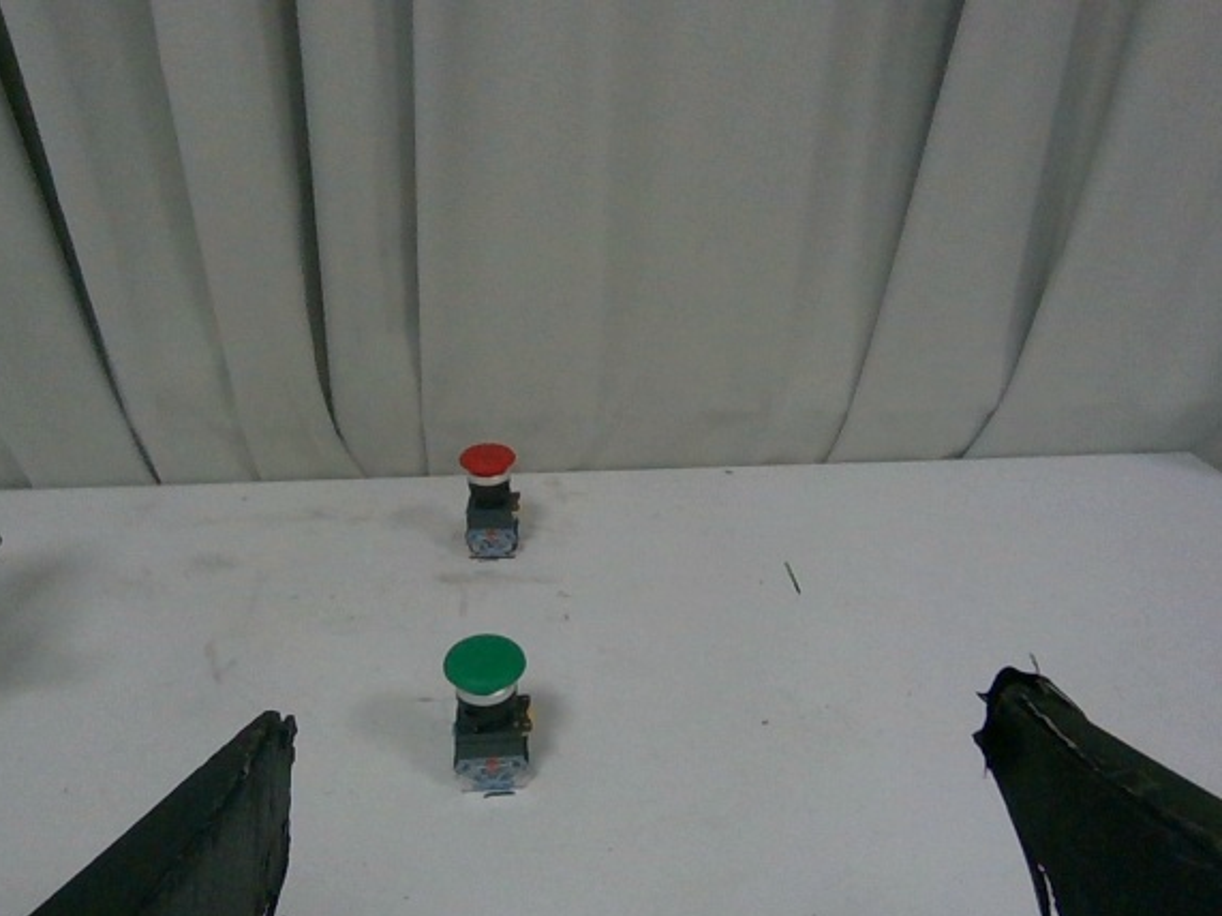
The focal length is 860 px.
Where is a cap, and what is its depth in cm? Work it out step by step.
Position in the image: (486, 664)
Opposite edges: (455, 684), (520, 651)
Span in pixels = √((520 - 455)² + (684 - 651)²) = 73 px
True span ≈ 3.4 cm
Depth = focal length · true span / span in pixels = 860 · 3.4 / 73 = 40.1 cm
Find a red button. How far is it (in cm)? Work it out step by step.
Position in the image: (486, 459)
Opposite edges: (461, 460), (514, 460)
Span in pixels = 514 - 461 = 53 px
True span ≈ 3.6 cm
Depth = focal length · true span / span in pixels = 860 · 3.6 / 53 = 58.4 cm
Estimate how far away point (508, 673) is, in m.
0.382
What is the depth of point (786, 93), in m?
0.532
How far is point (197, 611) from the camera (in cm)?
56.2
